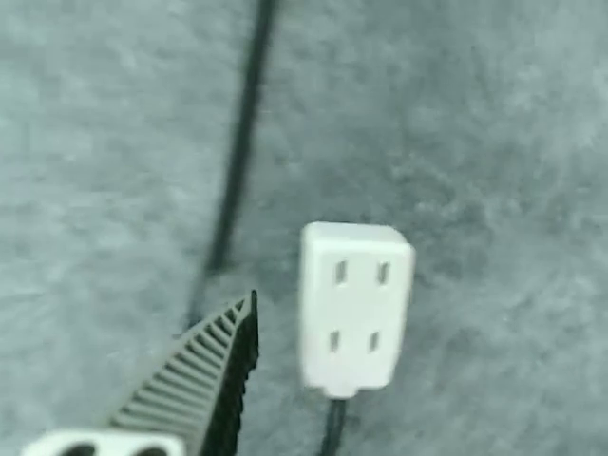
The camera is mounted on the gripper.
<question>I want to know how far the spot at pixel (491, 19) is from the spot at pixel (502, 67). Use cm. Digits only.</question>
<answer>1.1</answer>
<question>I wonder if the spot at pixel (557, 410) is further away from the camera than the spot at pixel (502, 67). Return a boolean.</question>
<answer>true</answer>
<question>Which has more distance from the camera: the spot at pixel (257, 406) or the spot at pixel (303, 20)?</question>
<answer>spot at pixel (257, 406)</answer>
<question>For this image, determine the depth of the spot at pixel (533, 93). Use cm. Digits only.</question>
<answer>10.5</answer>
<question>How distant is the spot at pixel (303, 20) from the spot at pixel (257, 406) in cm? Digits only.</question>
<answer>11.9</answer>
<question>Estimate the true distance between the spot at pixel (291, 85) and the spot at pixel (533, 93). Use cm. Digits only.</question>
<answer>5.9</answer>
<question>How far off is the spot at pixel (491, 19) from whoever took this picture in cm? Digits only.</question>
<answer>9.8</answer>
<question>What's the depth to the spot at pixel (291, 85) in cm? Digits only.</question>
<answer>10.4</answer>
